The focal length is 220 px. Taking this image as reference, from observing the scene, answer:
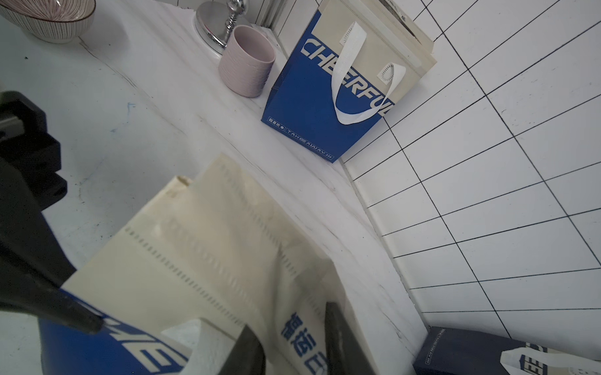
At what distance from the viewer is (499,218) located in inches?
16.09

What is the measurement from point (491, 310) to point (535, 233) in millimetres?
172

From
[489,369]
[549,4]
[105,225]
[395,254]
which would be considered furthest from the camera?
[395,254]

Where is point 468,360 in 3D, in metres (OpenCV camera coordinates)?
(0.297, 0.286, 0.392)

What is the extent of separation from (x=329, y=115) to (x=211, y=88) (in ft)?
0.806

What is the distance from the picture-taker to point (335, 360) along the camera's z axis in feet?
0.232

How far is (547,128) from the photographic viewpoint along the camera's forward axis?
1.135 ft

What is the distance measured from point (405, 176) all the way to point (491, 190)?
5.98 inches

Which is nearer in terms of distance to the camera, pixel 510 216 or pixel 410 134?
pixel 510 216

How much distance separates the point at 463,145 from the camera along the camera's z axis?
0.424 meters

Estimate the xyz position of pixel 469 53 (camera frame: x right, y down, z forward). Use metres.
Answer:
(0.293, -0.216, 0.392)

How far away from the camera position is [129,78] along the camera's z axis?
36.2 centimetres

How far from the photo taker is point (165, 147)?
34.9 centimetres

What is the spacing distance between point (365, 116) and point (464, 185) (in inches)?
9.10

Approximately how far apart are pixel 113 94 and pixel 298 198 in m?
0.344

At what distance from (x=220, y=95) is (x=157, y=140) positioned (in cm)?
16.5

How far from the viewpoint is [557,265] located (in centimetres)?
36.9

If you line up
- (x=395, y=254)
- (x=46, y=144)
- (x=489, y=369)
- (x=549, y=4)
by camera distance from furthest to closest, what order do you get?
(x=395, y=254) > (x=489, y=369) > (x=549, y=4) > (x=46, y=144)

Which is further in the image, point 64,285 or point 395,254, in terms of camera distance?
point 395,254

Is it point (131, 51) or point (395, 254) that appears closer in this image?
point (131, 51)

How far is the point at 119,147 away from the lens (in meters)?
0.312

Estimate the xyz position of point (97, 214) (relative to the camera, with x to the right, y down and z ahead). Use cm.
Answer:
(-25.2, 3.1, 26.8)

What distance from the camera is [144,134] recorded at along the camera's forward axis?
1.114 ft
